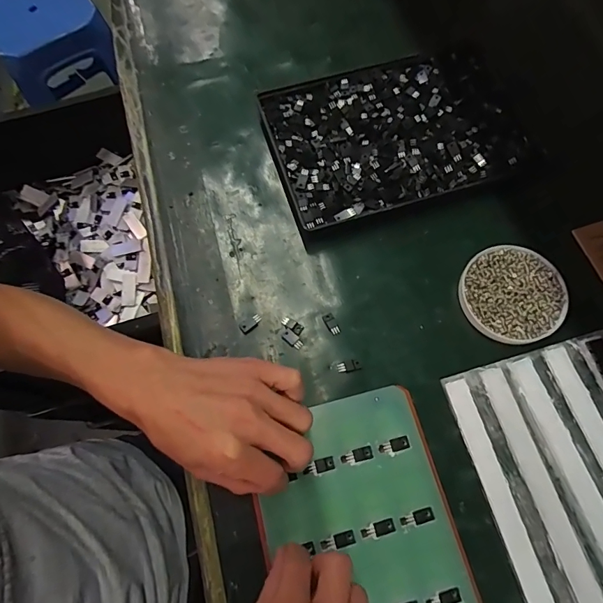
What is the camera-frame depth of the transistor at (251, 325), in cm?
40.9
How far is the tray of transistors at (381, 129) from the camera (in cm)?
48.3
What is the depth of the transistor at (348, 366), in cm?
38.9
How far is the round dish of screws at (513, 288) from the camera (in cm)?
41.0
